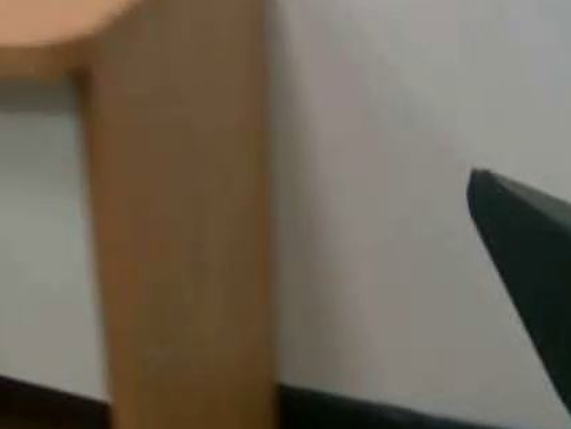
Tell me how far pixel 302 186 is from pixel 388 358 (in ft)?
0.531

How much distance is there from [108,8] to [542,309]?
0.893ft

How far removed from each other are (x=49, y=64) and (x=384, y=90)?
0.383 m

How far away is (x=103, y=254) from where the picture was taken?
1.154 ft

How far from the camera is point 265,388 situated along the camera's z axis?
70.3 cm

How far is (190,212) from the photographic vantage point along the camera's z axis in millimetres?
458

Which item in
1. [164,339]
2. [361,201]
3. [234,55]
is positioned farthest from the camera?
[361,201]

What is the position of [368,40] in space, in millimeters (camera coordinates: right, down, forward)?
(71, -118, 611)

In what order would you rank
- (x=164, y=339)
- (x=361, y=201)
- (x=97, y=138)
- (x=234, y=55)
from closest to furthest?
(x=97, y=138), (x=164, y=339), (x=234, y=55), (x=361, y=201)

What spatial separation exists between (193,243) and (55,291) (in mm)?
124

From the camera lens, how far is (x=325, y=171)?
66.2 cm

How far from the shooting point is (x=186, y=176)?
0.445 meters

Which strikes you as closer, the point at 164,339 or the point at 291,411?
the point at 164,339

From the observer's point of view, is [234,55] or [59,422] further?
[59,422]

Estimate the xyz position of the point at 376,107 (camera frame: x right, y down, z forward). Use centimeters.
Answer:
(8.0, -7.5, 63.0)

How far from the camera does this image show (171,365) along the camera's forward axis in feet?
1.450

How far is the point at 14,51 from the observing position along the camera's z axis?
29.1 centimetres

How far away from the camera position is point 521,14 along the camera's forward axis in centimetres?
57.9

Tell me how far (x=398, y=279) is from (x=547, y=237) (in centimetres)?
57.5

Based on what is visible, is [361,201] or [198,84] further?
[361,201]

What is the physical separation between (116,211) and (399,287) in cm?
39.6

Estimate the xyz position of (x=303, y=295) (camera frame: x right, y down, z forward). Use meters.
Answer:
(0.016, 0.062, 0.715)

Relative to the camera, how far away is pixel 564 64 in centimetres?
58.6
